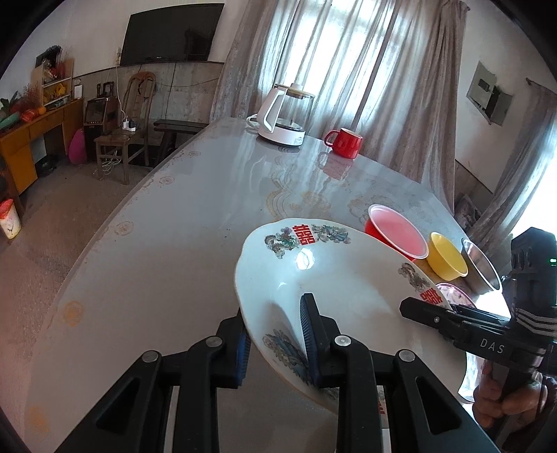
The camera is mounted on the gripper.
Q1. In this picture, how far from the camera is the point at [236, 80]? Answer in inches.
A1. Roughly 53.0 in from the viewpoint.

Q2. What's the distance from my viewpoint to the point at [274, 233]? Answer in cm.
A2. The point at [274, 233] sits about 18.0 cm away.

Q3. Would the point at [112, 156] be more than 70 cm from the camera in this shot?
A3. yes

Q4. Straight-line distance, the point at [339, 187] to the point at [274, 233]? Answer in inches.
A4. roughly 12.7 in

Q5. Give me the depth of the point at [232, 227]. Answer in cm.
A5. 26.4 cm or so.

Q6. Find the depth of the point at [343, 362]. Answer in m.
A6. Depth: 0.069 m.

